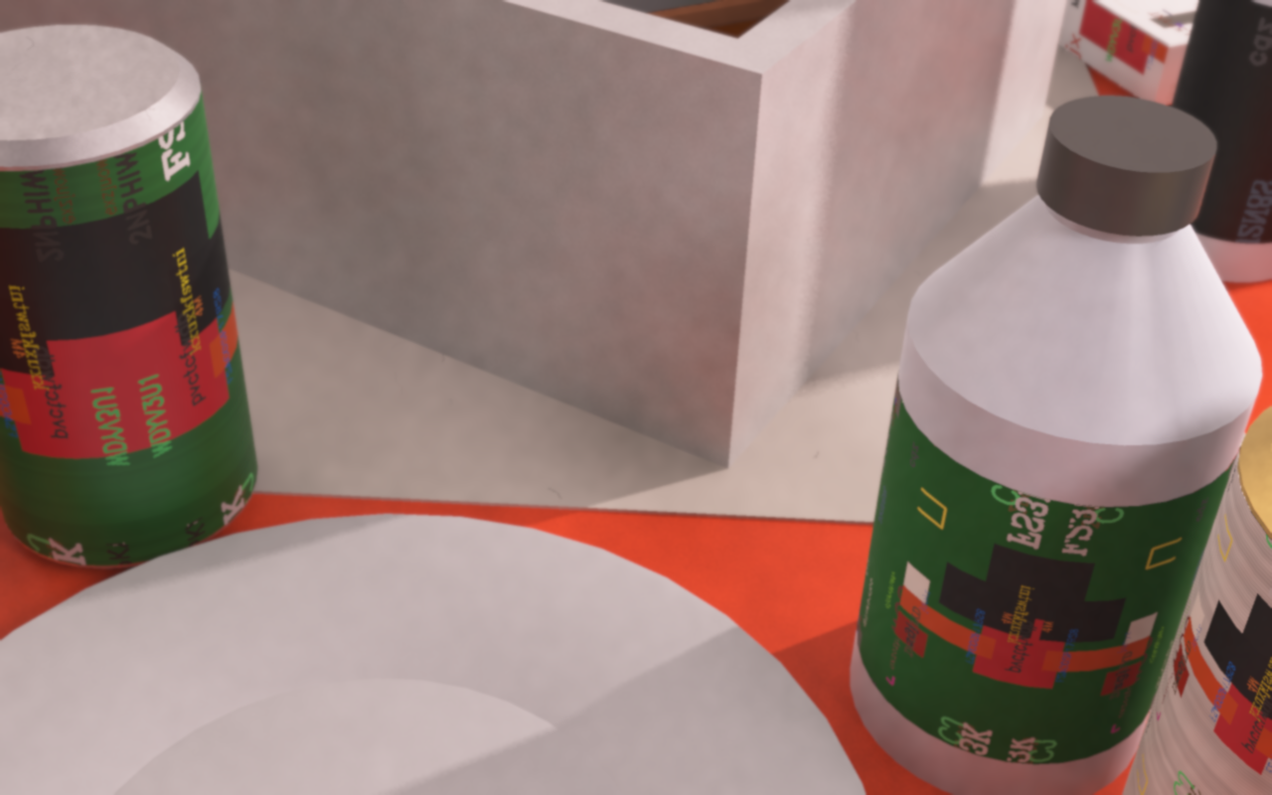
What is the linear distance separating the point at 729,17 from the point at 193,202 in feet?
0.66

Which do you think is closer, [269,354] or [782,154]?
[782,154]

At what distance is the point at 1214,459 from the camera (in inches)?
11.70

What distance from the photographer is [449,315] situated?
0.47 m

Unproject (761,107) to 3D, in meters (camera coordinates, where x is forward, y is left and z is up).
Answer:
(0.373, -0.030, 0.069)

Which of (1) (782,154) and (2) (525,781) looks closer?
(2) (525,781)

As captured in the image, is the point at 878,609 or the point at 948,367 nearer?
the point at 948,367

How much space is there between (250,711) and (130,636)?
0.113 feet

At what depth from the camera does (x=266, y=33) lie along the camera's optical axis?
1.465 feet

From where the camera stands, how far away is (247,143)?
0.48 metres

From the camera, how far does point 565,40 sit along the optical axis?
0.39 meters

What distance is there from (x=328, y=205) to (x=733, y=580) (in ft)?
0.56

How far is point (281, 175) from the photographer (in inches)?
18.69

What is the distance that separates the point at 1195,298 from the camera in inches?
11.43

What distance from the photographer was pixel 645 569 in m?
0.39

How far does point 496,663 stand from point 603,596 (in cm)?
3.1

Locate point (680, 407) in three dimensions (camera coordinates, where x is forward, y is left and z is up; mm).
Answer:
(436, -12, -3)

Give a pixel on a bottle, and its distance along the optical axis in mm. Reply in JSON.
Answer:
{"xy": [1053, 467], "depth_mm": 292}
